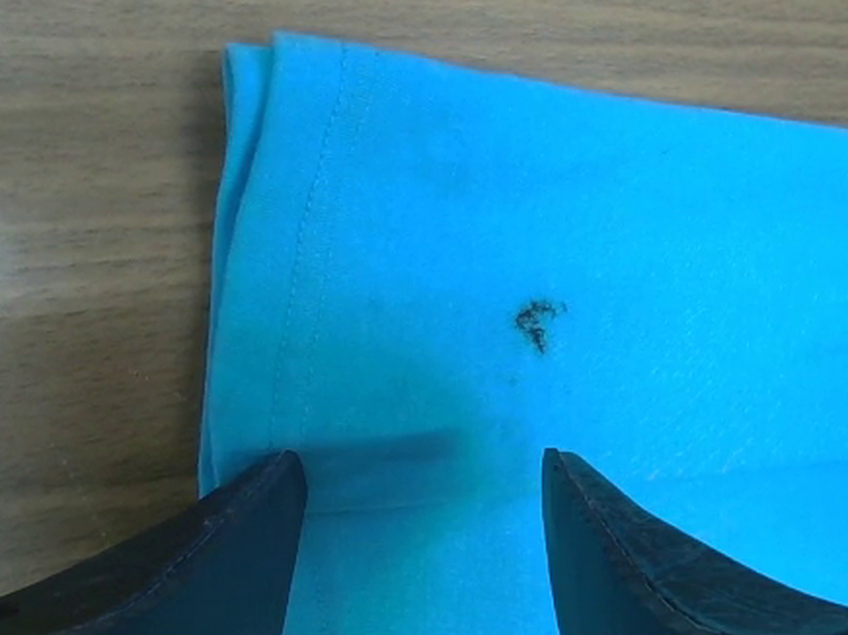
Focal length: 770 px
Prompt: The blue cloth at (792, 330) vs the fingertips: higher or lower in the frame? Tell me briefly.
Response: In the frame, the blue cloth at (792, 330) appears higher than the fingertips.

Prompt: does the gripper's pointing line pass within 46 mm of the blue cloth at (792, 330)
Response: no

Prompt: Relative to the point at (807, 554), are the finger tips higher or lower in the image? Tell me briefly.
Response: The finger tips are higher in the image.

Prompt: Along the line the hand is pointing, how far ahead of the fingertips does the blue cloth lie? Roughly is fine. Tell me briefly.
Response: 52 mm.

